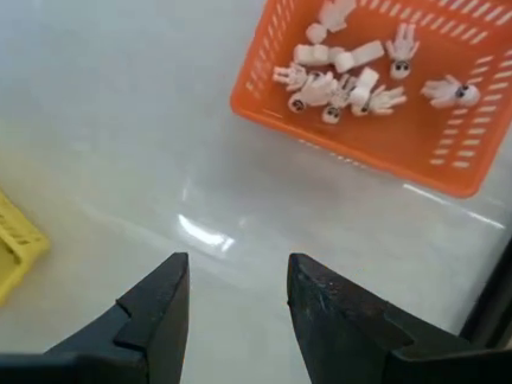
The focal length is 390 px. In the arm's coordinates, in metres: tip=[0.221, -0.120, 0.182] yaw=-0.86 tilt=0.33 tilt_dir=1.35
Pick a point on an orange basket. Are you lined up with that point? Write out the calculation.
Orange basket: at (498, 82)
Spot straight below the gripper: (275, 212)
Offset right in the image ≈ 0.131 m
Offset up in the image ≈ 0.084 m
Image right, in the arm's axes = (cos(yaw), sin(yaw)) = (cos(-0.86), sin(-0.86)) = (0.652, -0.758)
Image up, in the arm's axes = (-sin(yaw), cos(yaw)) = (0.758, 0.652)
Move = offset right × image right + offset up × image up = 0.131 × (0.652, -0.758) + 0.084 × (0.758, 0.652) = (0.149, -0.045) m
Target = tip + move = (0.221, -0.120) + (0.149, -0.045) = (0.370, -0.165) m
Length of the move = √(0.149² + (-0.045)²) = 0.156 m
Lined up (within 0.02 m)? 0.156 ≥ 0.02, so no
